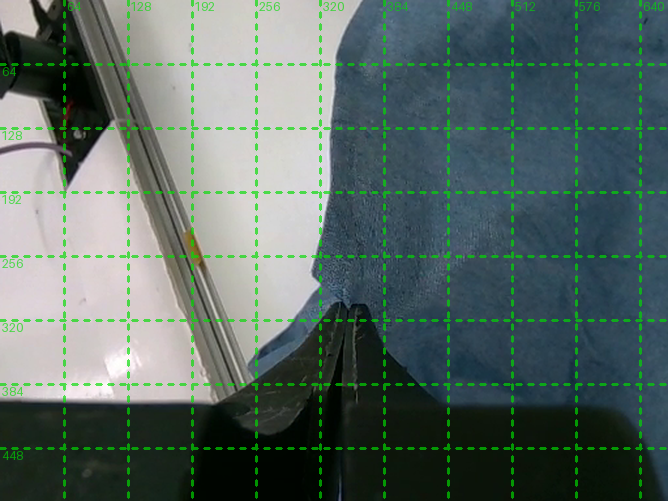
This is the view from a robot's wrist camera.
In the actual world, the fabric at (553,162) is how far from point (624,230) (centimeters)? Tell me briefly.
Somewhere around 4.8 cm.

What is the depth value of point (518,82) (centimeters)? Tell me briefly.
Roughly 25.2 cm from the viewpoint.

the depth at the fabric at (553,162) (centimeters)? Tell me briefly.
24.5 cm.

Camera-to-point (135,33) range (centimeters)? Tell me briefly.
I'd estimate 53.0 cm.

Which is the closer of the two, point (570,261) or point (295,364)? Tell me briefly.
It looks like point (295,364) is nearer.

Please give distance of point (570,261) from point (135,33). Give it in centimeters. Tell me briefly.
Around 48.4 cm.

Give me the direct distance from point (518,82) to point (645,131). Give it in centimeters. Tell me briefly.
Estimated: 6.5 cm.

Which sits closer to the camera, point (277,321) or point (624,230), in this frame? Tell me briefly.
Should be point (624,230).

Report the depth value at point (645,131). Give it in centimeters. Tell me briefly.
It's 23.4 cm away.

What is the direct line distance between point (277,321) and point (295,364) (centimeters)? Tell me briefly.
My estimate is 30.8 cm.

